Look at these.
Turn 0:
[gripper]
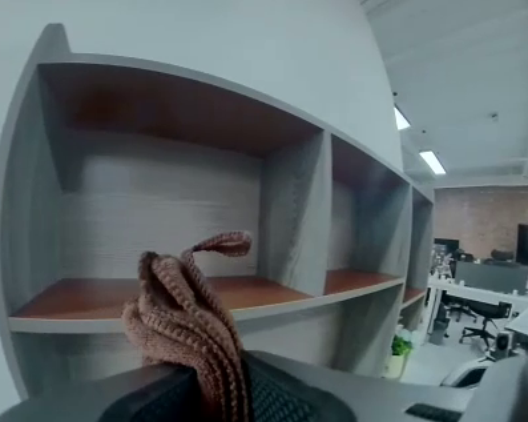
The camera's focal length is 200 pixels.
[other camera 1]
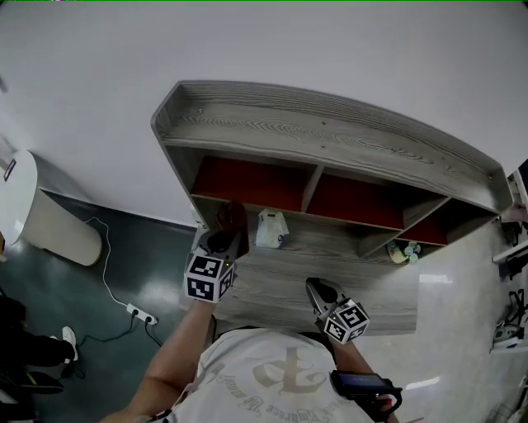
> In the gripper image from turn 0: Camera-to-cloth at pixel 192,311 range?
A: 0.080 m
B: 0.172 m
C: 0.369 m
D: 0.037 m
A
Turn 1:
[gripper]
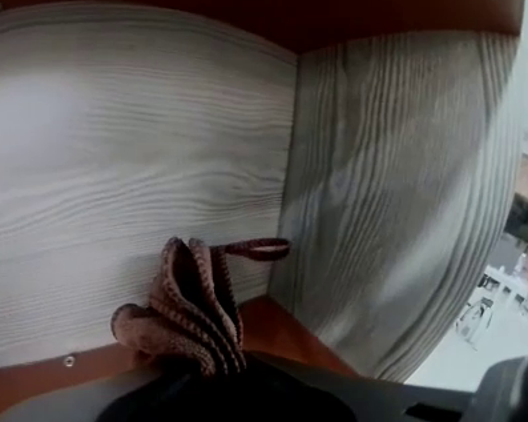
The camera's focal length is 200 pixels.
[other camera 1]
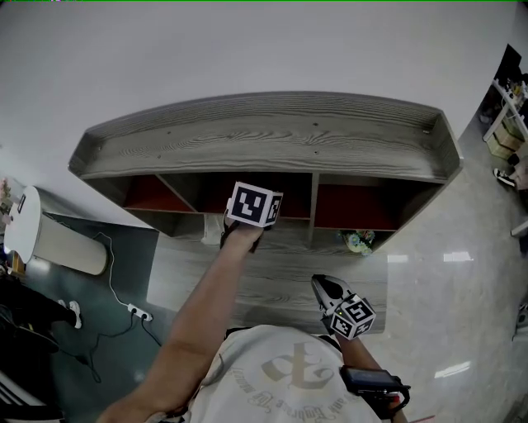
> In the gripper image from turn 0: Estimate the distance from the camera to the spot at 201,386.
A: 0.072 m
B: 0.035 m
A
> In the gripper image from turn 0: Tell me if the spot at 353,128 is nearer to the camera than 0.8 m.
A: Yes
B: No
A
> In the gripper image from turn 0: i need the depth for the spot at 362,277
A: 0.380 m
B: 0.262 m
A
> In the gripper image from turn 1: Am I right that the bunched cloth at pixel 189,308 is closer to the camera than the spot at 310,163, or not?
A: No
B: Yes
B
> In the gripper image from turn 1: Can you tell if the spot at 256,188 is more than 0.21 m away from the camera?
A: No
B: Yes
A
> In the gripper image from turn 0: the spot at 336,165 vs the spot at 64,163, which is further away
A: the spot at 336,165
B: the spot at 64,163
A
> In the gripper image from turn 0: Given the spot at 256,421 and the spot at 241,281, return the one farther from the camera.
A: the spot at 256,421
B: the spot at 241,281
B
